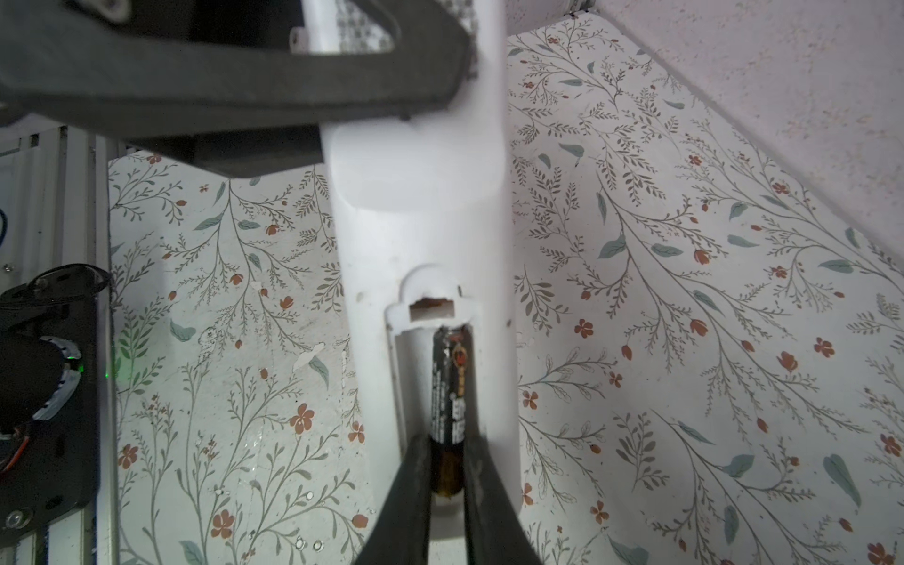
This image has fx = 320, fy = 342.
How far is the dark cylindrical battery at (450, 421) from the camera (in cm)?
8.4
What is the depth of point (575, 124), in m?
0.396
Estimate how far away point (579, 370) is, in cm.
27.0
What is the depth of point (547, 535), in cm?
22.2
